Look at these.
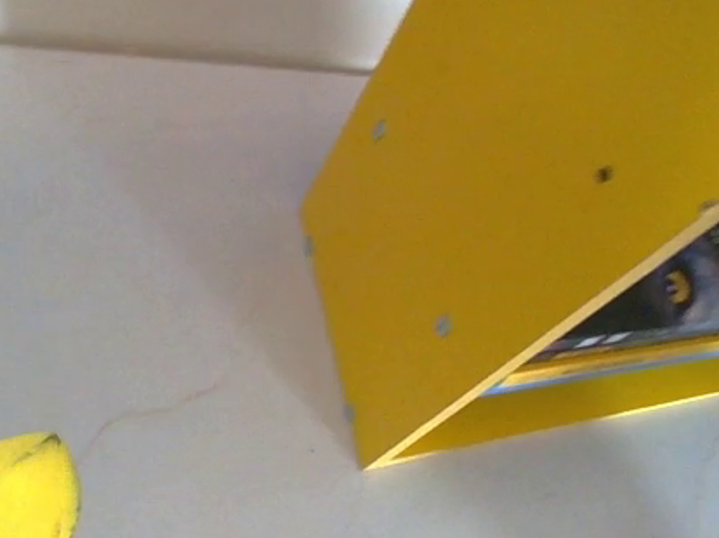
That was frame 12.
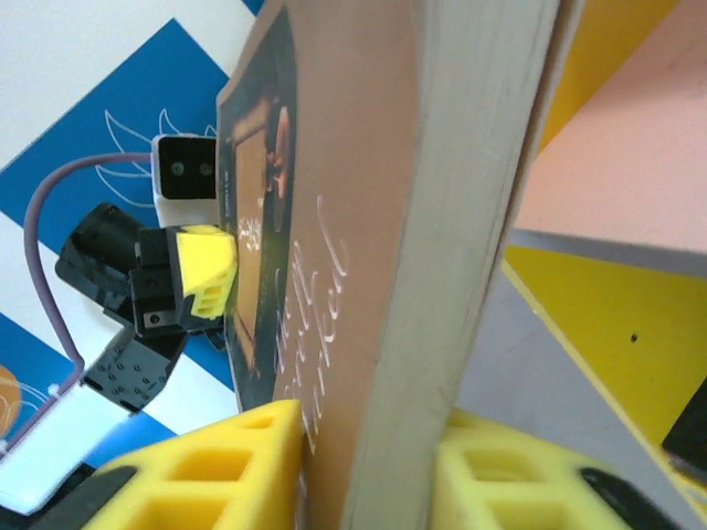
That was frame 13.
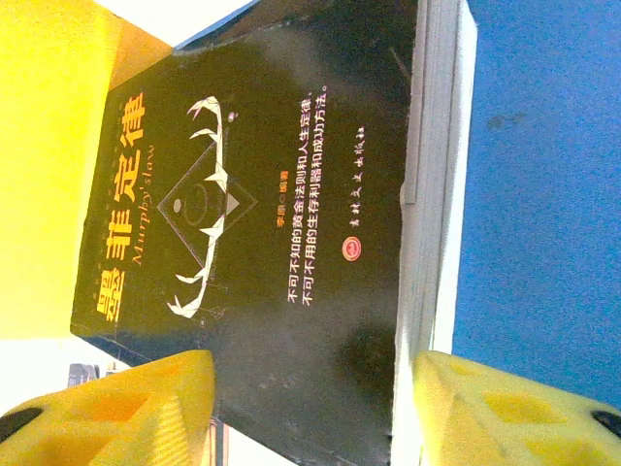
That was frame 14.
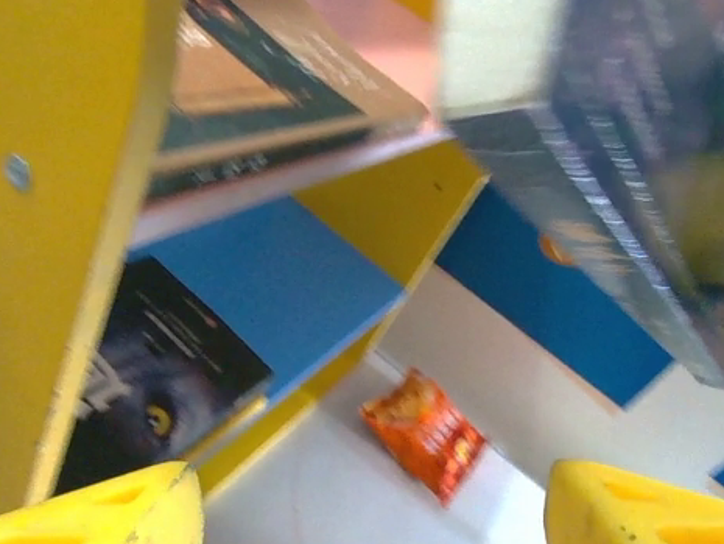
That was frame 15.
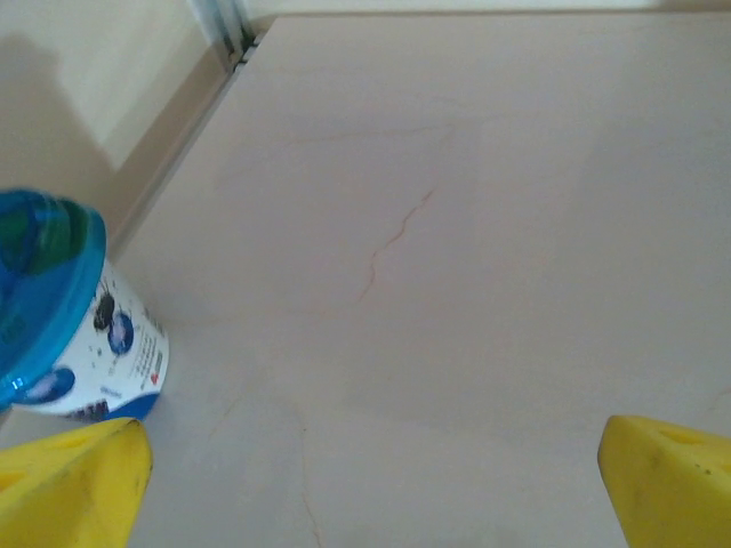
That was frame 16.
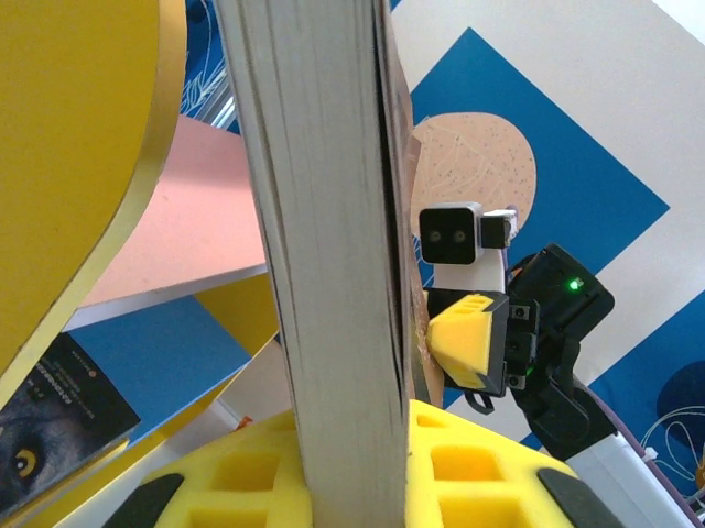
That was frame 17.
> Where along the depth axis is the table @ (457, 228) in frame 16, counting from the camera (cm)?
About 28.5 cm.
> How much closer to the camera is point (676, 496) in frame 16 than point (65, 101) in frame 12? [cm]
42.7 cm.
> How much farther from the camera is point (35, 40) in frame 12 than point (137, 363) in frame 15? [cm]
10.1 cm.
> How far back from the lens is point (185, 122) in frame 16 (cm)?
About 44.6 cm.
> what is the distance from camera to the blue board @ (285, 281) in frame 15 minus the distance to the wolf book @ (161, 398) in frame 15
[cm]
About 21.8 cm.
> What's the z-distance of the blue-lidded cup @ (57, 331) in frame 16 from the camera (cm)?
About 16.6 cm.
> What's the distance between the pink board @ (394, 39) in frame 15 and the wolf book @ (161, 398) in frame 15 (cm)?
About 32.5 cm.
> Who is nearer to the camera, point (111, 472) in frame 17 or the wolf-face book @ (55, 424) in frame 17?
The wolf-face book @ (55, 424) in frame 17.
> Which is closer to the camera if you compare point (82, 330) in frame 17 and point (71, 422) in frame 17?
Point (71, 422) in frame 17.
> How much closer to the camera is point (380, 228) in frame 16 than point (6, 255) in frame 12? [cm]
13.6 cm.
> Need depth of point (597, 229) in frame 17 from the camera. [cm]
About 67.3 cm.
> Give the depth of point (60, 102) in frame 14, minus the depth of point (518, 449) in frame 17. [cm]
14.6 cm.
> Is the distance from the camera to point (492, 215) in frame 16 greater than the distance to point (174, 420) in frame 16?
Yes.
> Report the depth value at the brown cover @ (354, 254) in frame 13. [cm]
About 7.4 cm.
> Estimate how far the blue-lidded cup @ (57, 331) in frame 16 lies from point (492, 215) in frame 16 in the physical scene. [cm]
About 23.8 cm.
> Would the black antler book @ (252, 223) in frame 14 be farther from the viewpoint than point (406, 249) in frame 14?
Yes.
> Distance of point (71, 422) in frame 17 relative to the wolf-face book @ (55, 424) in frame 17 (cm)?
About 1.2 cm.
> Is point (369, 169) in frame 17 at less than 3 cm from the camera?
No.
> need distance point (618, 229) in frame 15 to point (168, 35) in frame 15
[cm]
About 11.4 cm.
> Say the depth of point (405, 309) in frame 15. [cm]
About 87.3 cm.
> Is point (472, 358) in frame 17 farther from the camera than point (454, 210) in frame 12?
No.
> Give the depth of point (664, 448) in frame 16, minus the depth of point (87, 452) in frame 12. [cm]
-31.9 cm.
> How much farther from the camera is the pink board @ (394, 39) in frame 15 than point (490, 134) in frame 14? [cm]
37.7 cm.
